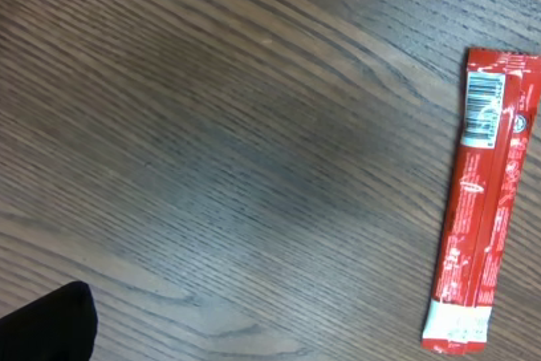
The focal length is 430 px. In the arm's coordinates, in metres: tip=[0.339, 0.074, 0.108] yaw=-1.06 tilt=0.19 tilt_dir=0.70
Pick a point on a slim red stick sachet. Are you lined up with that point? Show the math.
Slim red stick sachet: at (507, 74)
Spot straight below the gripper: (323, 158)
Offset right in the image ≈ 0.079 m
Offset up in the image ≈ 0.041 m
Image right, in the arm's axes = (cos(yaw), sin(yaw)) = (cos(-1.06), sin(-1.06)) = (0.489, -0.872)
Image up, in the arm's axes = (-sin(yaw), cos(yaw)) = (0.872, 0.489)
Move = offset right · image right + offset up · image up = 0.079 · (0.489, -0.872) + 0.041 · (0.872, 0.489) = (0.074, -0.049) m
New position = tip + move = (0.339, 0.074) + (0.074, -0.049) = (0.413, 0.025) m
Distance to move = √(0.074² + (-0.049)²) = 0.089 m
Lined up (within 0.02 m)? 0.089 ≥ 0.02, so no
